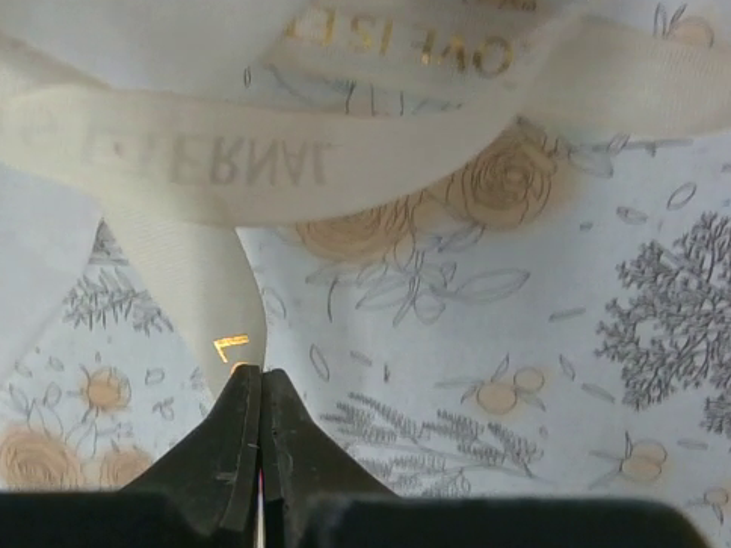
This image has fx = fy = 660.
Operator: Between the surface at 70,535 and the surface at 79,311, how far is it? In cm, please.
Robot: 20.7
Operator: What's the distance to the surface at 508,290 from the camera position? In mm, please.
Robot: 196
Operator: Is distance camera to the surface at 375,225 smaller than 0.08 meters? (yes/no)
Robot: no
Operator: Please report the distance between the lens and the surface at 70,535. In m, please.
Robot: 0.030
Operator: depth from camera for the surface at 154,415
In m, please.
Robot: 0.228
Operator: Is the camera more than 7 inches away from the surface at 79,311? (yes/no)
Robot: yes
